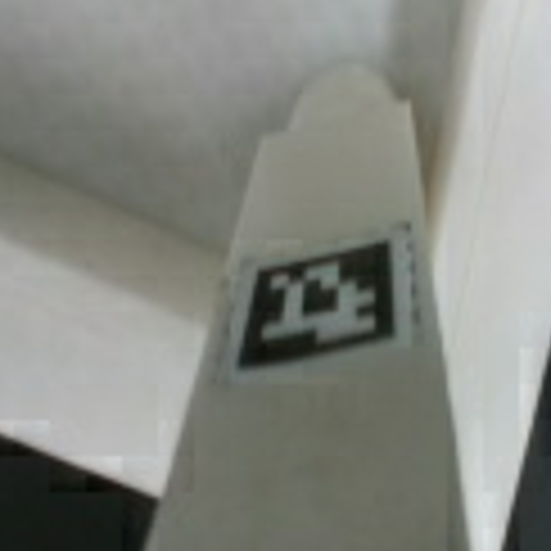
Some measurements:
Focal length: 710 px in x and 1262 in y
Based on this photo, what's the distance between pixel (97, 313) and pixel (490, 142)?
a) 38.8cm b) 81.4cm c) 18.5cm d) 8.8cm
d)
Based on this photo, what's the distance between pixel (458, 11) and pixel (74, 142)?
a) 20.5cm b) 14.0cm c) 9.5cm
c)
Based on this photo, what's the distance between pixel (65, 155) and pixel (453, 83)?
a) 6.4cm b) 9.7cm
b)
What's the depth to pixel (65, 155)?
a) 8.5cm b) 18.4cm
b)
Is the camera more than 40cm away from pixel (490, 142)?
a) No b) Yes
a)
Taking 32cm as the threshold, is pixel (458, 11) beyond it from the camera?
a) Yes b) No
b)
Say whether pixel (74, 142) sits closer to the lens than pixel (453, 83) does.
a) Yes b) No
b)
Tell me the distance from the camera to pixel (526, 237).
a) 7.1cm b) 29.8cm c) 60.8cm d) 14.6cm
d)
